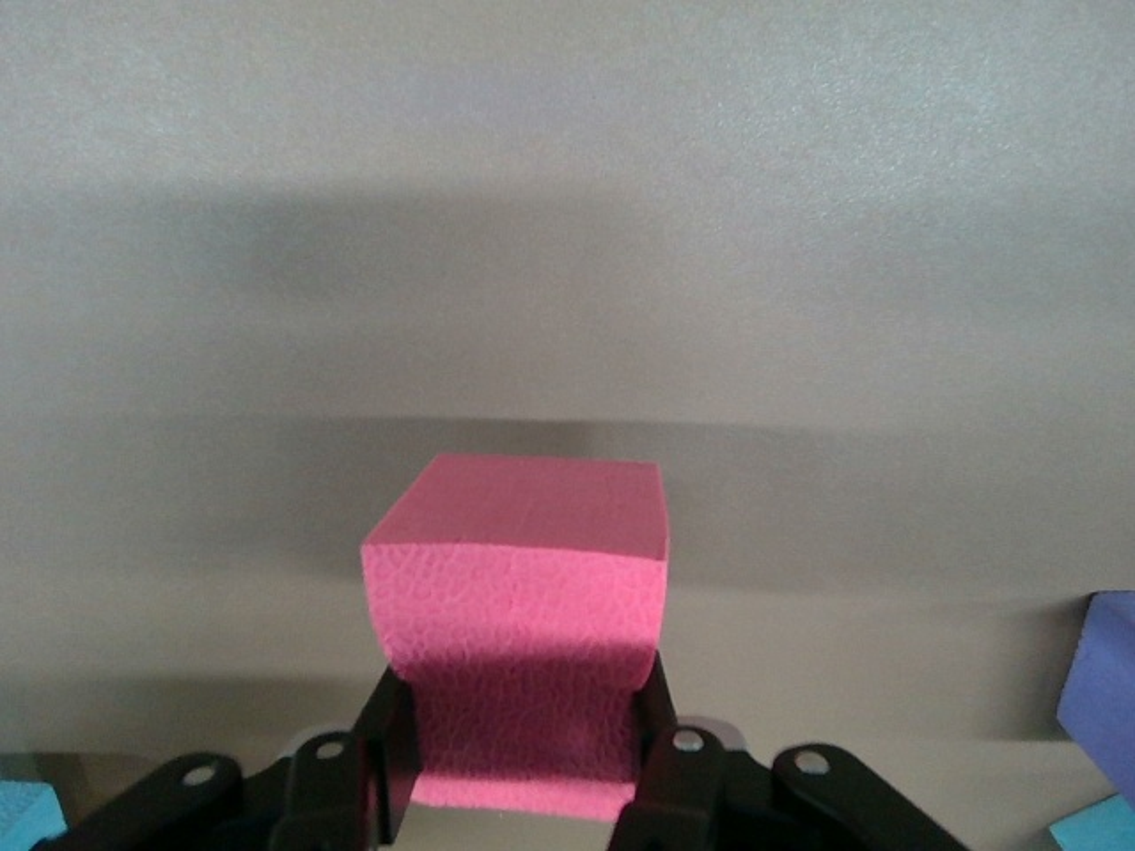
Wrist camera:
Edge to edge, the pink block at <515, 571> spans 5.3 centimeters.
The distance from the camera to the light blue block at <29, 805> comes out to 26.9 centimeters.
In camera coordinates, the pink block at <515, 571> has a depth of 12.4 centimeters.
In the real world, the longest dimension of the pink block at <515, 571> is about 7.5 centimeters.
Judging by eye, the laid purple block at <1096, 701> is 24.6 centimeters from the camera.
